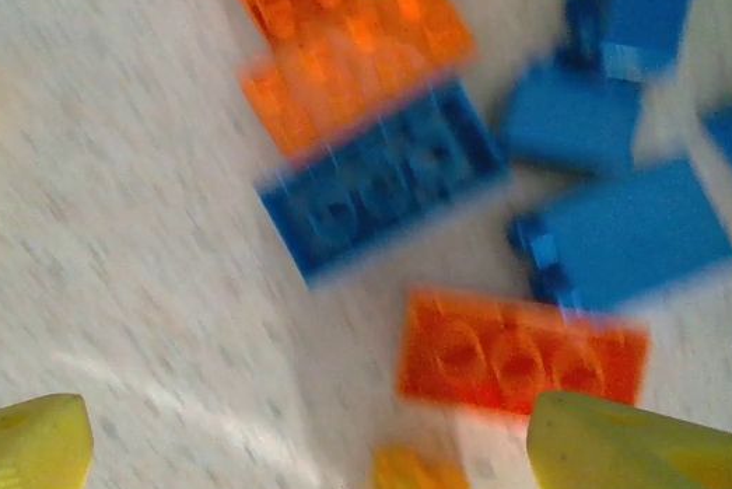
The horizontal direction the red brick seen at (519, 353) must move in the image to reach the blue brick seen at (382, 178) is left.
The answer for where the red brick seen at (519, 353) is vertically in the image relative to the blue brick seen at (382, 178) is down.
